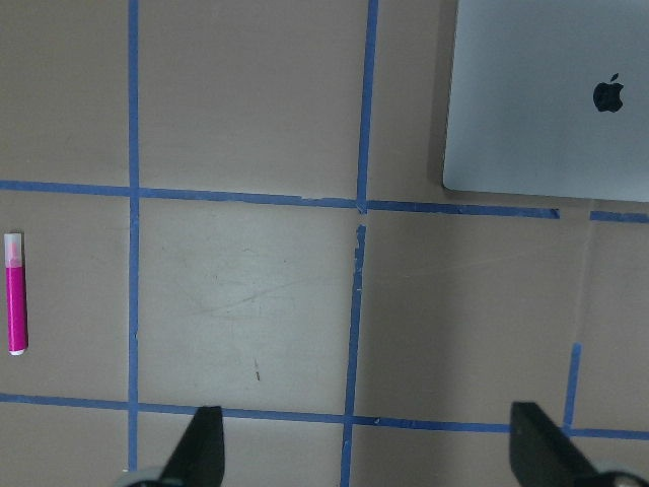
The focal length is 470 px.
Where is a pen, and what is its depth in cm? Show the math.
Position in the image: (13, 293)
Opposite edges: (14, 232), (18, 354)
Size in the image = √((18 − 14)² + (354 − 232)²) = 122 px
True size ≈ 13.1 cm
Depth = focal length × true size ÷ size in the image = 470 × 13.1 ÷ 122 = 50.5 cm
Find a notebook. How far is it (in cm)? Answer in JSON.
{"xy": [549, 95], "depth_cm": 45.9}
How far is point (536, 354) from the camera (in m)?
0.503
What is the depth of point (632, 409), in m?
0.510
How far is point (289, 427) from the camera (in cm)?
51.8
